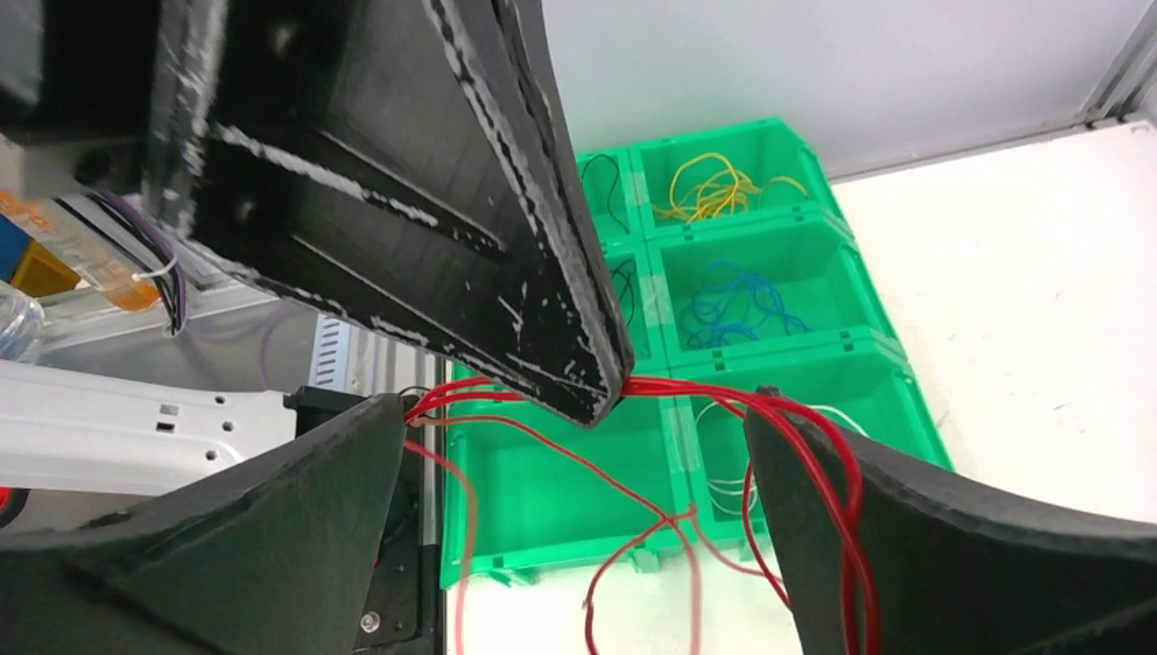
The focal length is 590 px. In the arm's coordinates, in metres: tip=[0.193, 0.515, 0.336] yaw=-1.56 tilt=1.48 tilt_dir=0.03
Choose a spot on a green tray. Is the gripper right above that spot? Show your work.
Green tray: pixel (797, 251)
Spot straight below the gripper: (574, 403)
Error right in the picture ≈ 0.141 m
Error up in the picture ≈ 0.265 m
Picture right, in the arm's axes = (cos(yaw), sin(yaw)) = (cos(-1.56), sin(-1.56)) = (0.011, -1.000)
Picture up, in the arm's axes = (-sin(yaw), cos(yaw)) = (1.000, 0.011)
Move = error right · picture right + error up · picture up = 0.141 · (0.011, -1.000) + 0.265 · (1.000, 0.011) = (0.267, -0.138) m
Target = tip + move = (0.193, 0.515) + (0.267, -0.138) = (0.460, 0.377) m
Length of the move = √(0.267² + (-0.138)²) = 0.301 m
Lined up (within 0.02 m)? 0.301 ≥ 0.02, so no
